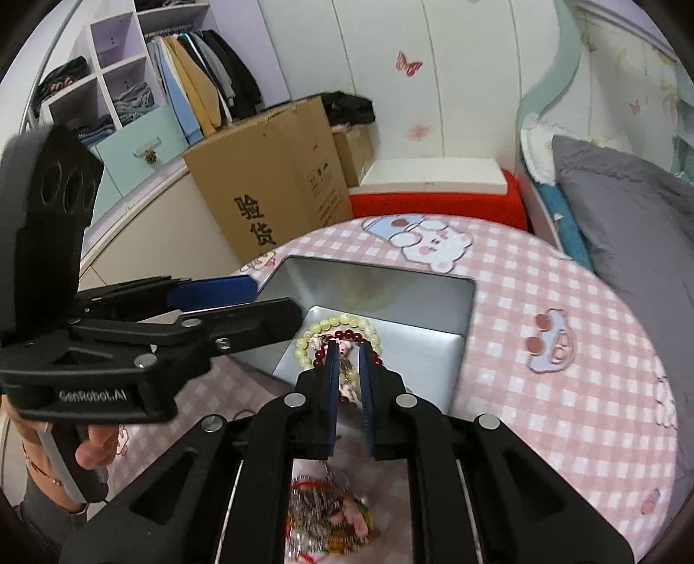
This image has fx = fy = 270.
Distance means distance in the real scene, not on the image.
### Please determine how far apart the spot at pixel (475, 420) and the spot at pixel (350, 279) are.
5.6 inches

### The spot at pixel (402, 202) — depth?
41.2 inches

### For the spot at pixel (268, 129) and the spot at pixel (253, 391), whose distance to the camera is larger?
The spot at pixel (268, 129)

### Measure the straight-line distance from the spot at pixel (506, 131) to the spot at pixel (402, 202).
25.7 inches

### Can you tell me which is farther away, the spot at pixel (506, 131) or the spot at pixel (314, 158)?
The spot at pixel (506, 131)

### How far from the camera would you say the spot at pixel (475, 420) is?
2.6 inches

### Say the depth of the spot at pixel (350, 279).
7.7 inches

